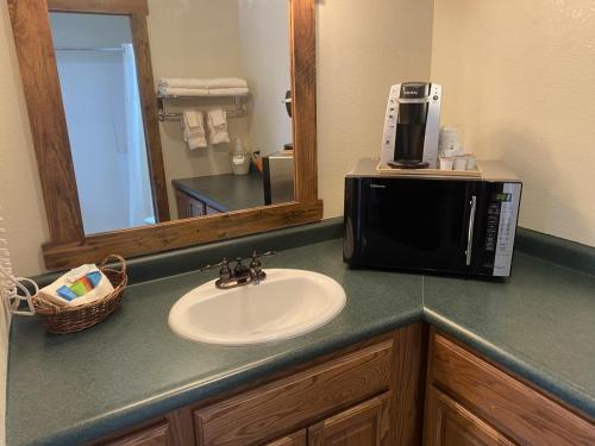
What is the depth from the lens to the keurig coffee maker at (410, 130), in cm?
138.7
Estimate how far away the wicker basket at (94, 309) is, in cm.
108.1
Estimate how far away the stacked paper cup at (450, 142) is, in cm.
137.9
